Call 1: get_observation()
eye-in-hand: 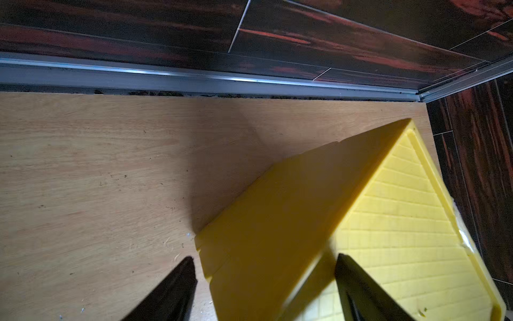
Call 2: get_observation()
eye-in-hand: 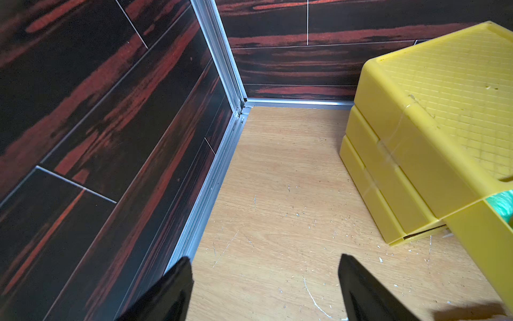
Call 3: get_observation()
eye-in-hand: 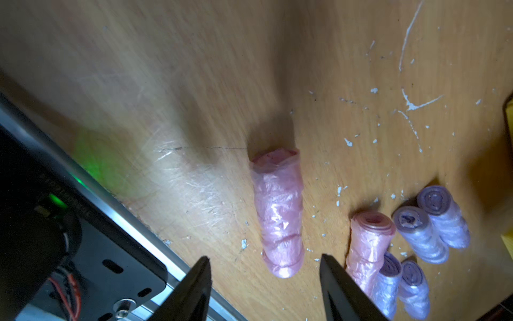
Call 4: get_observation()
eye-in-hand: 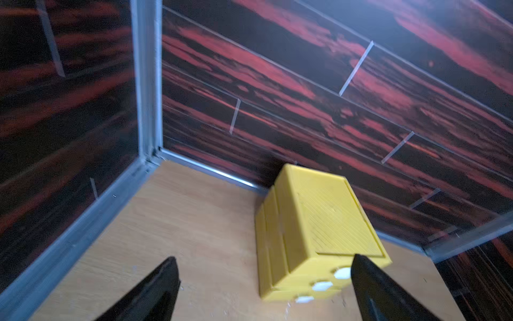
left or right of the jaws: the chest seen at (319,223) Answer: right
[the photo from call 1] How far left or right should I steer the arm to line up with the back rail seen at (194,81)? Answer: left: 0.119 m
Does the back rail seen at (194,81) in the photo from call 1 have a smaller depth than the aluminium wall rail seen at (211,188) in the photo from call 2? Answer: yep
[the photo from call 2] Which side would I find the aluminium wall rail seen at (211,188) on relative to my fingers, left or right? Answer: left
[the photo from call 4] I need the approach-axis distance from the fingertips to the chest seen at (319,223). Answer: roughly 0.187 m
